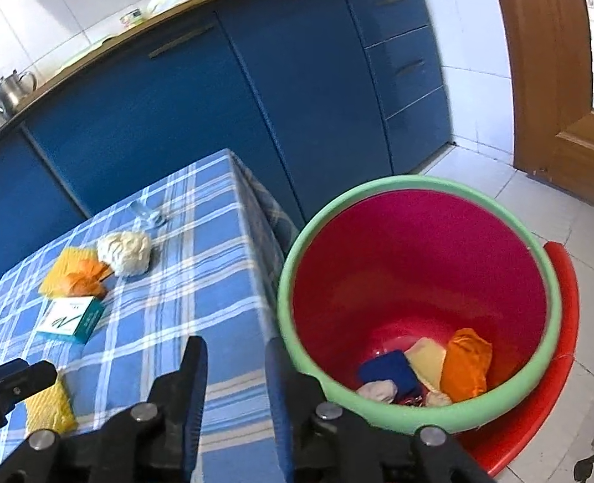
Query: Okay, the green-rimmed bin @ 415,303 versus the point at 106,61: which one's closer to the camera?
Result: the green-rimmed bin @ 415,303
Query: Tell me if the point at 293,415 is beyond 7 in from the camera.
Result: no
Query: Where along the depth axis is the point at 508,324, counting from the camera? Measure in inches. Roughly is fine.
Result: about 12 in
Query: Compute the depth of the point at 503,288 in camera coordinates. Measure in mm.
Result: about 312 mm
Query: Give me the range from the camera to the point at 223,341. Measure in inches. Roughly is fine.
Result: about 10 in
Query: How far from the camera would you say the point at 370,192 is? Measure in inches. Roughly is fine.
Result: about 13 in
